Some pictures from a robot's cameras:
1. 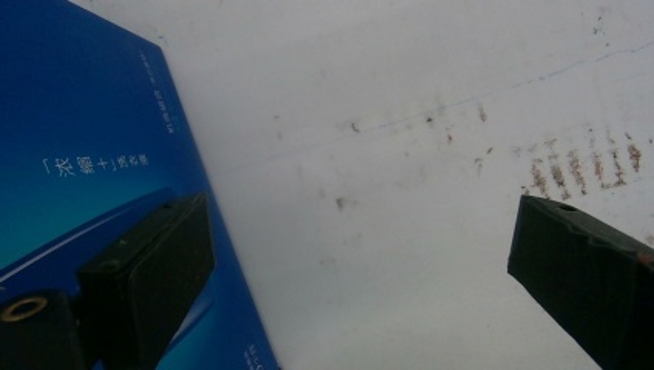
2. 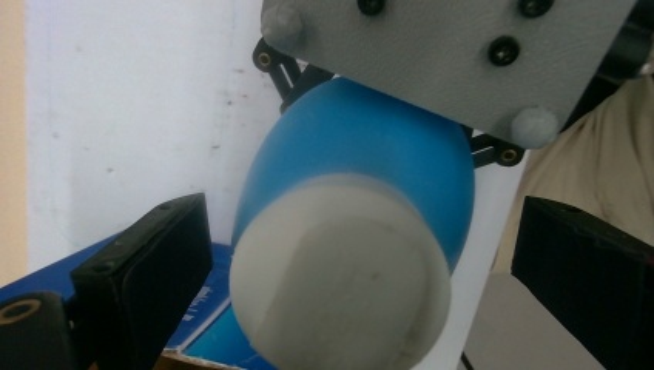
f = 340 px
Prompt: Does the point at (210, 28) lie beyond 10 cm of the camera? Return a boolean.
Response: true

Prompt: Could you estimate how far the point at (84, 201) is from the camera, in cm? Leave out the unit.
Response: 35.7

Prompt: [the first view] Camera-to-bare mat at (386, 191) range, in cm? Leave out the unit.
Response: 21.7

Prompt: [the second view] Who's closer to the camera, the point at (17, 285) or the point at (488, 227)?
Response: point at (17, 285)

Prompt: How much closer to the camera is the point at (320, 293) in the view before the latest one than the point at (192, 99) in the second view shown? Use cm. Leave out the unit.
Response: 9.7

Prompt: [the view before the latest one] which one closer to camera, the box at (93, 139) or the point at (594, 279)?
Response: point at (594, 279)

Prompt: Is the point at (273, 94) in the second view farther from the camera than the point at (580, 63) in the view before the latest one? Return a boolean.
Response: true

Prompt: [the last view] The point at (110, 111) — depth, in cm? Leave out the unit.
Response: 33.6

